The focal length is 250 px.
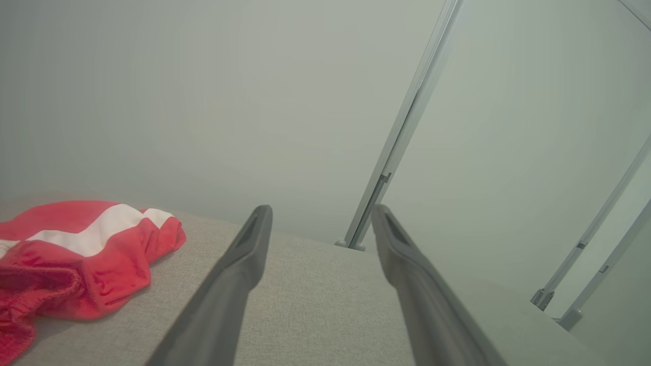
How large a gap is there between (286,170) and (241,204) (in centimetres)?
15.9

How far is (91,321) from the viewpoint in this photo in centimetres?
20.1

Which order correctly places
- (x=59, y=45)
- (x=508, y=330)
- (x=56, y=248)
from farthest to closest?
(x=59, y=45)
(x=508, y=330)
(x=56, y=248)

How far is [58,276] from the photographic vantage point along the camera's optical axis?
0.184 meters

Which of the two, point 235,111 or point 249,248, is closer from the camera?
point 249,248

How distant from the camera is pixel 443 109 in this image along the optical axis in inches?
28.46

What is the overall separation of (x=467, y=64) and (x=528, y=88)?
22.9 cm

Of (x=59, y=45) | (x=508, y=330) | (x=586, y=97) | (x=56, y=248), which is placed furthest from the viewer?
(x=586, y=97)

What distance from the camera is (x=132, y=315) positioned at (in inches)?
8.63

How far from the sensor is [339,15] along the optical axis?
1.917ft

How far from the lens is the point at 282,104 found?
2.070 ft

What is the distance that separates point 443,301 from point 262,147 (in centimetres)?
64.5

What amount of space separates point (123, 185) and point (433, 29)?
0.892 metres

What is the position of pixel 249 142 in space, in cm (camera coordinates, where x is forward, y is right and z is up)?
(64.7, -19.6, 13.6)

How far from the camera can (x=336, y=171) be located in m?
0.723

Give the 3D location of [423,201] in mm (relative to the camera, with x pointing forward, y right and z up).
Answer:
(819, 322, -21)

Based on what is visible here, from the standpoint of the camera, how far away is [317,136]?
0.676 metres

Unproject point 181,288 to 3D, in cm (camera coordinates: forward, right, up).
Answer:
(26.6, -15.5, -10.1)

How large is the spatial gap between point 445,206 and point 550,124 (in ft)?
1.419

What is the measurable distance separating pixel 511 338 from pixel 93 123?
95.5 cm

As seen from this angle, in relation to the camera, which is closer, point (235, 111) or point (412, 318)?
point (412, 318)

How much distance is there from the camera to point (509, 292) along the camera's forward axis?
607mm

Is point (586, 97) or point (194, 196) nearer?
point (194, 196)
